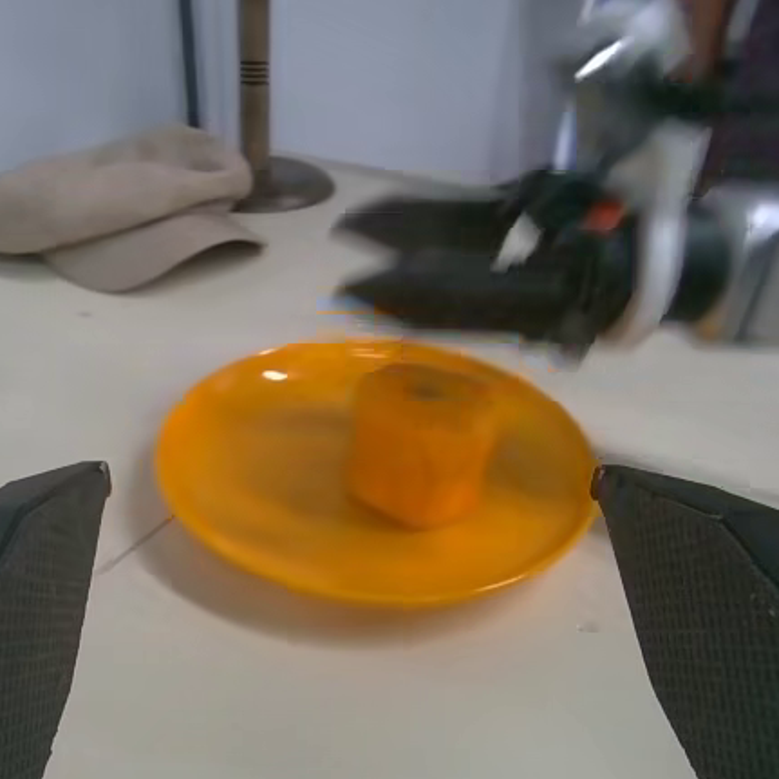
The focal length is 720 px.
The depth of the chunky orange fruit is 11 in.
